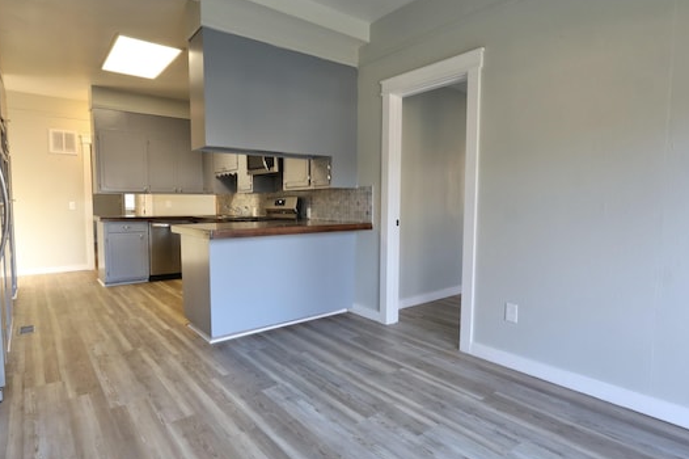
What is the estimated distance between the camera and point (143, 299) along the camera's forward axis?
4379 millimetres

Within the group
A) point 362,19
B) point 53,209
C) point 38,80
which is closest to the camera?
point 362,19

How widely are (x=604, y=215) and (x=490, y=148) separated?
2.68 ft

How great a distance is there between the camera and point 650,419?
6.54ft

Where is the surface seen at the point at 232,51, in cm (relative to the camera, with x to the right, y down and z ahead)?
(-84, -133, 287)

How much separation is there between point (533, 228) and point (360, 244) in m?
1.69

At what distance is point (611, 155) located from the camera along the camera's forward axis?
2108mm

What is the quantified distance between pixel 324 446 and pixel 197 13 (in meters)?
2.90

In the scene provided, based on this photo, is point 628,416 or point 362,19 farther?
point 362,19

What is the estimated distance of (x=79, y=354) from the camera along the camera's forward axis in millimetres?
2768

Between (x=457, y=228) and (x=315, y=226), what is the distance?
6.40 ft

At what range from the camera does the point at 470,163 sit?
8.97 feet

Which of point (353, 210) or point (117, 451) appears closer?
point (117, 451)

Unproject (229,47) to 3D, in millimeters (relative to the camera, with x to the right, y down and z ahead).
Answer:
(-854, -1348, 2854)

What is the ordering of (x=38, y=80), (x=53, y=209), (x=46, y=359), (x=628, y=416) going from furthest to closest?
(x=53, y=209), (x=38, y=80), (x=46, y=359), (x=628, y=416)

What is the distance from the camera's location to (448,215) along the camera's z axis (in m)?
4.43

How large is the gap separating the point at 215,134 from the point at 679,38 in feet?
9.02

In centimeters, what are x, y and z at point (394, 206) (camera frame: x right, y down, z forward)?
(45, -21, 347)

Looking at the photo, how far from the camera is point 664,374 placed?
6.48 ft

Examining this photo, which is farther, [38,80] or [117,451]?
[38,80]

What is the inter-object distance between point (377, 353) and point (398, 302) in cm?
107

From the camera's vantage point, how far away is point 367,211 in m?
3.70

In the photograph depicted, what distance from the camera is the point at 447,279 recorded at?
4.51 meters
